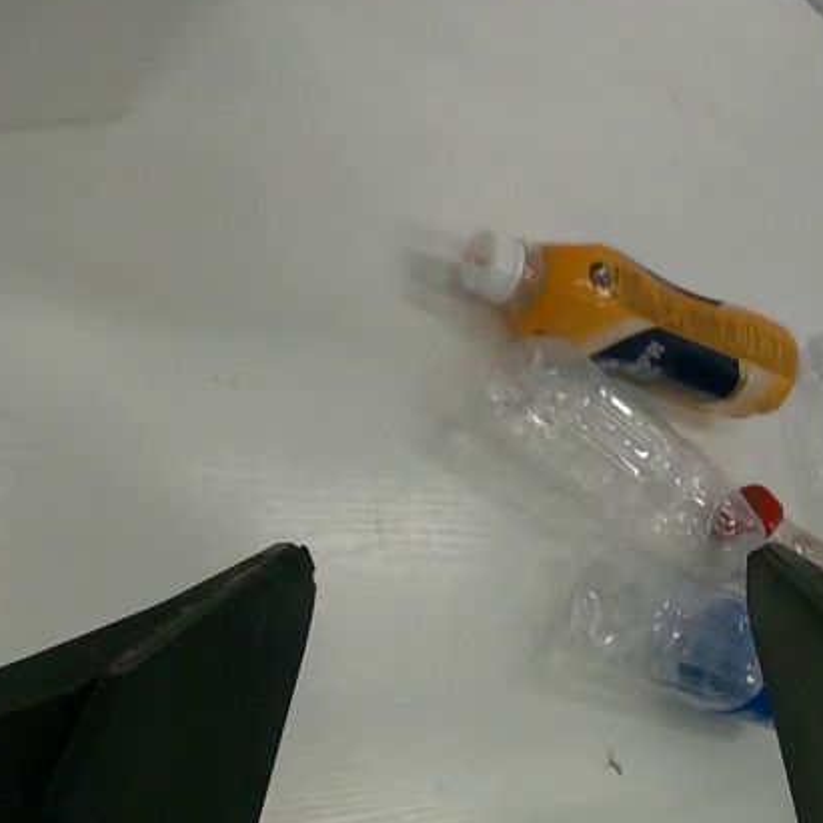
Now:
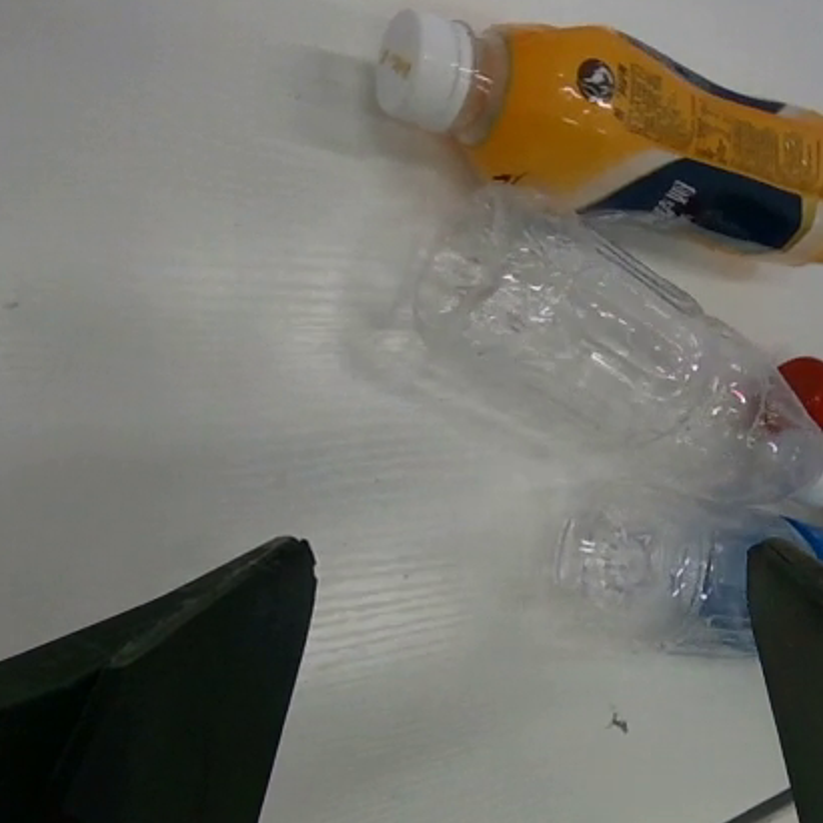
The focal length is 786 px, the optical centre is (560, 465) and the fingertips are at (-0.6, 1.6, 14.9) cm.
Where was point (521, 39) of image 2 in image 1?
[553, 250]
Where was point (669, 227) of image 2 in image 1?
[648, 377]
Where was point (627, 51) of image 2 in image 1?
[620, 259]
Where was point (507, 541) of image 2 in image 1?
[531, 596]
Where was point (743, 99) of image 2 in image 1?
[696, 296]
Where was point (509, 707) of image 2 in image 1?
[528, 733]
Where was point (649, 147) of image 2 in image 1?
[634, 317]
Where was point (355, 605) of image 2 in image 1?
[414, 636]
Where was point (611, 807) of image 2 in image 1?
out of view
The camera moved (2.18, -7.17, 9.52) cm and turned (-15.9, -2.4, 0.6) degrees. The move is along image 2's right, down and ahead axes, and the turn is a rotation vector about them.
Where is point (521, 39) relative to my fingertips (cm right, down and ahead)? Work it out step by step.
Same point in image 1: (553, 250)
Lens distortion: small
With the camera's turn undone = (553, 250) rotated by (15.9, 2.4, -0.6) degrees = (584, -11)
Disparity in x = 584 − 521 = 63 px
Pixels from centre = 584 − 560 = 24 px
Depth = (focal length × move right − pixels from centre × move ahead) ÷ disparity = (786 × 2.18 − 24 × 9.52) ÷ 63 = (1713.48 − 228.48) ÷ 63 = 1485 ÷ 63 = 23.6 cm
Right of the camera ≈ -1.2 cm
Down from the camera ≈ -13.0 cm
From the fingertips = (right, down, depth) − fingertips = (-1.2, -13.0, 23.6) − (-0.6, 1.6, 14.9) = (-0.6, -14.6, 8.7) cm
Between the fingers? no
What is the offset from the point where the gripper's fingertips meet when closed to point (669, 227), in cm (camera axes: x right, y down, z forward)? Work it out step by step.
Same point in image 1: (648, 377)
Lens distortion: small
With the camera's turn undone = (648, 377) rotated by (15.9, 2.4, -0.6) degrees = (687, 140)
Disparity in y = 140 − 227 = -87 px
Pixels from centre = 140 − 465 = -325 px
Depth = (focal length × move down − pixels from centre × move ahead) ÷ disparity = (786 × (-7.17) − (-325) × 9.52) ÷ (-87) = (-5635.62 − (-3094)) ÷ (-87) = -2541.62 ÷ (-87) = 29.2 cm
Right of the camera = (x − centre x) × depth ÷ focal length = (669 − 560) × 29.2 ÷ 786 = 4.0 cm
Down from the camera = (y − centre y) × depth ÷ focal length = (227 − 465) × 29.2 ÷ 786 = -8.8 cm
From the fingertips = (right, down, depth) − fingertips = (4.0, -8.8, 29.2) − (-0.6, 1.6, 14.9) = (4.6, -10.4, 14.3) cm
Between the fingers? no
